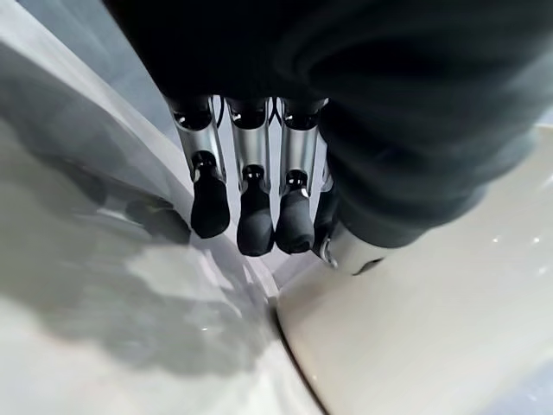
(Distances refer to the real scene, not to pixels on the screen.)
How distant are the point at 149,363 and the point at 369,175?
73 millimetres

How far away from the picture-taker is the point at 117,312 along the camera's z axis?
0.219 feet

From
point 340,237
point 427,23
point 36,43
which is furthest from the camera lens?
point 36,43

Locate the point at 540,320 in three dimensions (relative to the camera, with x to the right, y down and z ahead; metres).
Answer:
(0.134, 0.050, 0.139)

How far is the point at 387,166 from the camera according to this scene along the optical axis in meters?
0.067

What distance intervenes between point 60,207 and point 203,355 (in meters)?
0.060

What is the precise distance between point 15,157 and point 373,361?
6.50 inches

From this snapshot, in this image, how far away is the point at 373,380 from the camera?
0.143m

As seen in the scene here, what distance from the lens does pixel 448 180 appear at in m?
0.066

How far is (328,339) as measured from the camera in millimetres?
150

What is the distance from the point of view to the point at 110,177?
11.5 centimetres

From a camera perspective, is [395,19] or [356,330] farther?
[356,330]

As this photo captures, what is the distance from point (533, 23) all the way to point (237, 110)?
98 millimetres

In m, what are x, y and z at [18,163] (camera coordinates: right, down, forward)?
(-0.068, -0.016, 0.069)

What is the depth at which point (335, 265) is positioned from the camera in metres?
0.125

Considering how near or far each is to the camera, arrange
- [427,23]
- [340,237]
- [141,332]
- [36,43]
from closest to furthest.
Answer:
[427,23]
[141,332]
[340,237]
[36,43]

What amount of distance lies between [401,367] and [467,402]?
39 millimetres

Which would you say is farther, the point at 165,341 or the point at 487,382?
the point at 487,382

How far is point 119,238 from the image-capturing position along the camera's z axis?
0.089 metres

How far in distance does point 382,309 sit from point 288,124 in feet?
0.348

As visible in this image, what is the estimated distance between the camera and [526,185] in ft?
0.547

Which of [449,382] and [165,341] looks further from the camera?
[449,382]

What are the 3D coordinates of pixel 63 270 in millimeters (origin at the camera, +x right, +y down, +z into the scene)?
(-49, 10, 61)
